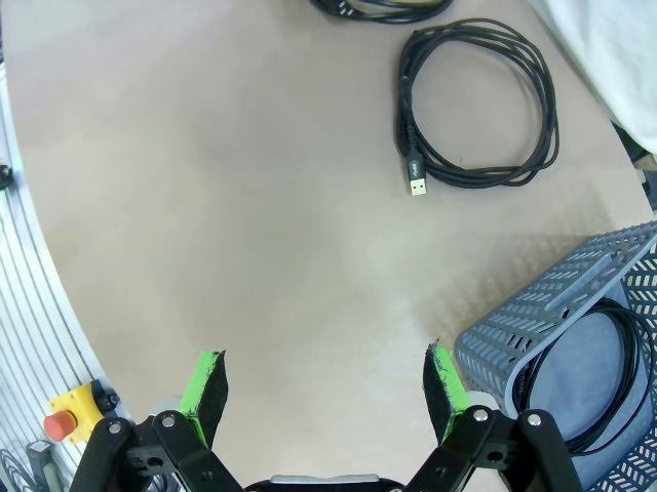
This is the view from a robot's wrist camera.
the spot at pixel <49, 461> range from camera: 42.4 cm
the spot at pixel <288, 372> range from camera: 30.7 cm
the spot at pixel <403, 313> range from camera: 30.8 cm
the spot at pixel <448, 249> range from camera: 31.0 cm
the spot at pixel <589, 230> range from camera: 31.0 cm
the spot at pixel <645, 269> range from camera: 26.2 cm
